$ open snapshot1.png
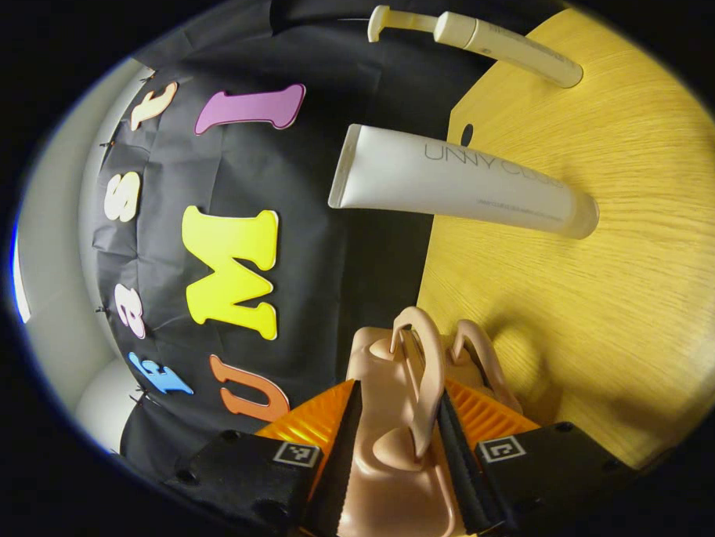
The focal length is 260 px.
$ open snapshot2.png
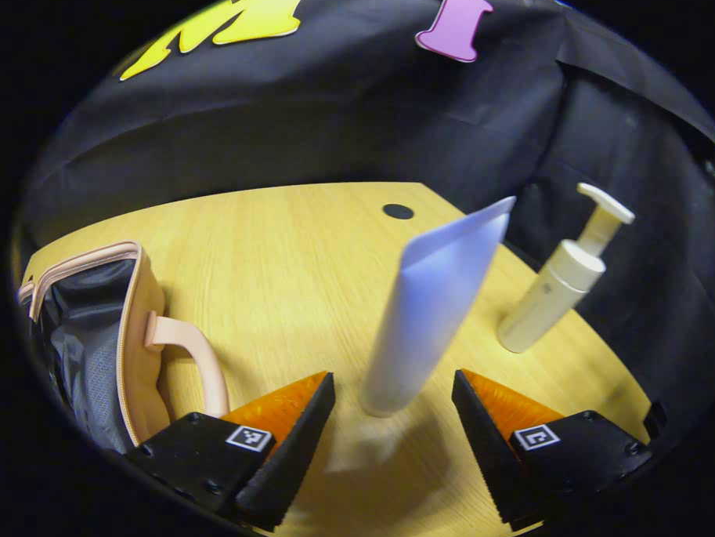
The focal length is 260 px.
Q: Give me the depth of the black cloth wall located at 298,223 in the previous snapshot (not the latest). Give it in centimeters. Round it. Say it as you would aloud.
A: fifty-two centimetres
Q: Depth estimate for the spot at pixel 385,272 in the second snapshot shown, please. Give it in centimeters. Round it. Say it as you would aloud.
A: twenty-eight centimetres
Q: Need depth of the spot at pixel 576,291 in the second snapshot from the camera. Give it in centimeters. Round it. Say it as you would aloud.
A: fifteen centimetres
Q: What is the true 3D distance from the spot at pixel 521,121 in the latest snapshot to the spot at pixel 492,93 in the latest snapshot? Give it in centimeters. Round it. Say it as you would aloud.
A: eleven centimetres
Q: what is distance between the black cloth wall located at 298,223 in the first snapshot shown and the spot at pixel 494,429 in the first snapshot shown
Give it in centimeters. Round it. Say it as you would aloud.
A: fifty-two centimetres
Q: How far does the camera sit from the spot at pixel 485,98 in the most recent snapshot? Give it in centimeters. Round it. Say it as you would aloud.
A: thirty-eight centimetres
